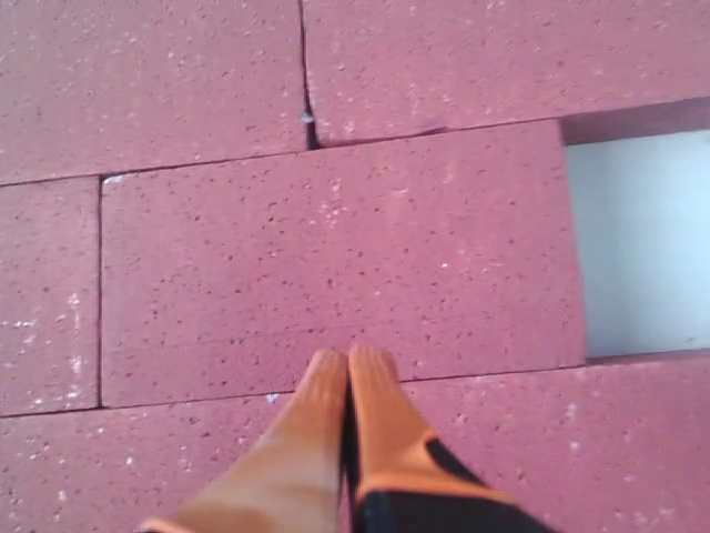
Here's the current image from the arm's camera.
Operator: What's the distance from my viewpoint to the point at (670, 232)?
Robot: around 31.1 cm
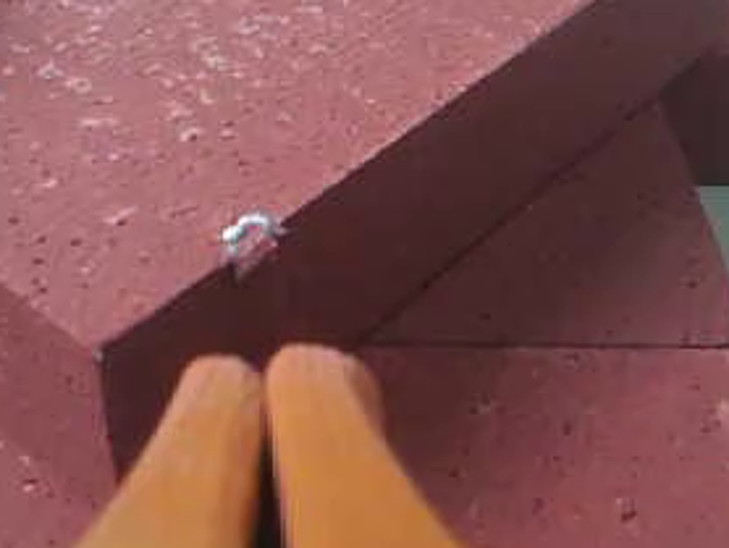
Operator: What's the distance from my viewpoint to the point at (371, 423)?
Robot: around 10.6 cm
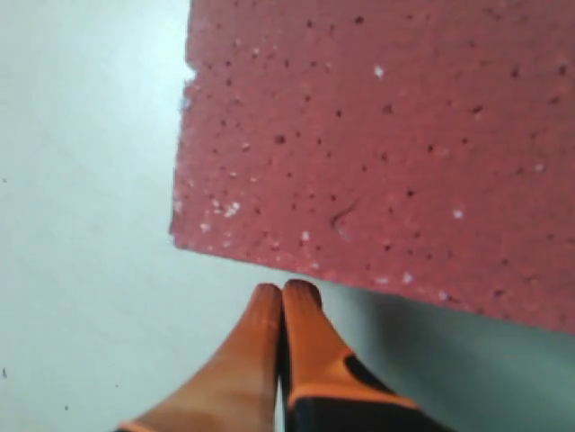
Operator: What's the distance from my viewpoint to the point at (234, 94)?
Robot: around 10.6 cm
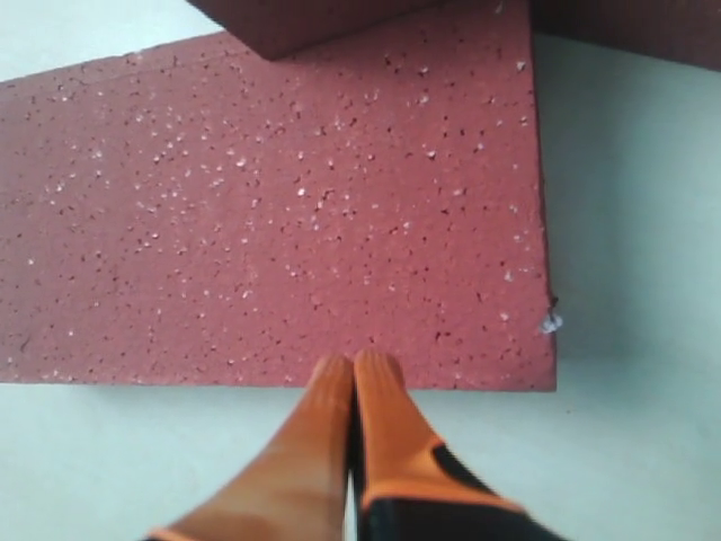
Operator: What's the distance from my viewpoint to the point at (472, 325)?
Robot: around 15.7 cm
